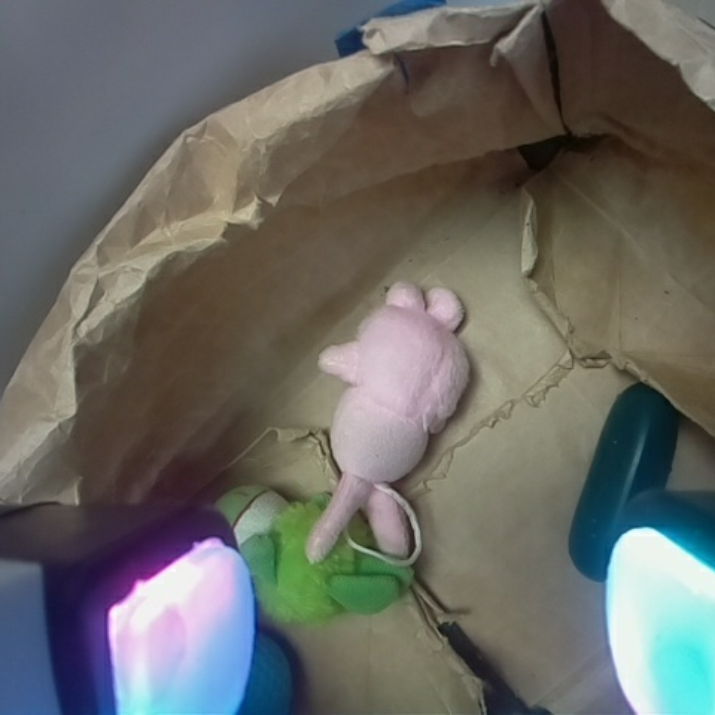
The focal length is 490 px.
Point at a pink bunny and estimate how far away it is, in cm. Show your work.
Pixel: (402, 368)
Edge pixels: (382, 550), (399, 284)
Apparent size = sqrt((399 - 382)**2 + (550 - 284)**2) = 267 px
Physical size ~ 9.8 cm
Depth = focal length * physical size / apparent size = 490 * 9.8 / 267 = 18.0 cm
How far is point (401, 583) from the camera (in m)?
0.171
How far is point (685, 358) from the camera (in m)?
0.186
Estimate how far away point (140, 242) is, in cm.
12.0
